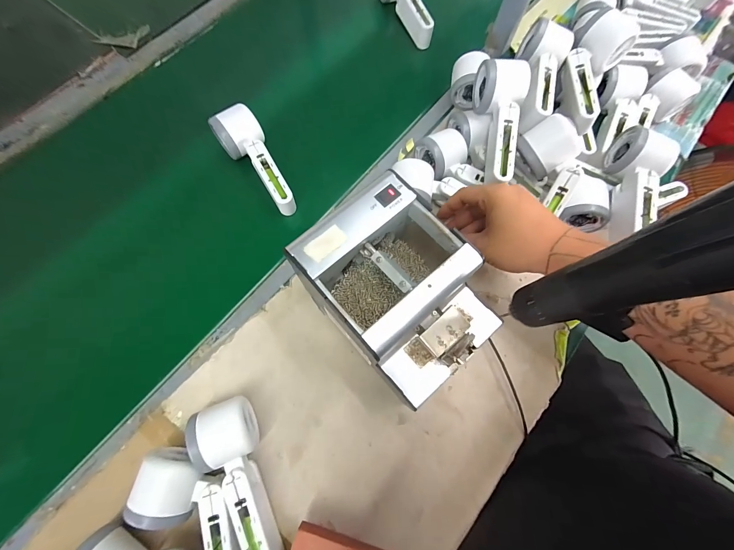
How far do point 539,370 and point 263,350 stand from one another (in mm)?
324

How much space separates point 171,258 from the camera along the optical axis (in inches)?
19.24

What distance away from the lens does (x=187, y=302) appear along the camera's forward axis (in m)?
0.51

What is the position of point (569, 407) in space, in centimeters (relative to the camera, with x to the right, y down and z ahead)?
(26.7, 17.4, 41.7)

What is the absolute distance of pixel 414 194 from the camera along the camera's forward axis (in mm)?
285

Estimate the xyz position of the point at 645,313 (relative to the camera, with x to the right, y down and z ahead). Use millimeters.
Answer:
(232, 32, 263)

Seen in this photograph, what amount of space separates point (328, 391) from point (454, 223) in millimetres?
258

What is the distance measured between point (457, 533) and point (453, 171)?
0.42m

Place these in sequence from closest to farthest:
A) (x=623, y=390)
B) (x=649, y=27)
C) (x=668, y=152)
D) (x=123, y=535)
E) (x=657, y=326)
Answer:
1. (x=657, y=326)
2. (x=123, y=535)
3. (x=668, y=152)
4. (x=623, y=390)
5. (x=649, y=27)

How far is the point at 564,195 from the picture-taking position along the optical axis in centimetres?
37.5

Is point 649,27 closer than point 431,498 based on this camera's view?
No

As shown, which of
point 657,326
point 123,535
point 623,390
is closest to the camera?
point 657,326

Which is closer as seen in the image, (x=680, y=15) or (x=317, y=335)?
(x=317, y=335)

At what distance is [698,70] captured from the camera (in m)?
0.48

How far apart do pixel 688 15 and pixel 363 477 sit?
34.94 inches

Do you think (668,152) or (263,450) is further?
(668,152)

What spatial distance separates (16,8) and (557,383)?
3.498ft

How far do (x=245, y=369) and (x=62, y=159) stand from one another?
0.42 metres

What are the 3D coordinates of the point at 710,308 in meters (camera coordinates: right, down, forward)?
(0.260, 0.025, 0.240)

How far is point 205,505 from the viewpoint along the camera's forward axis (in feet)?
0.97

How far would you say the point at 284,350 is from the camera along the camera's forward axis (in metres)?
0.37

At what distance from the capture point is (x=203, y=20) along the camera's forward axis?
0.57 meters

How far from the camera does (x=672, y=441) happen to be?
0.41 meters
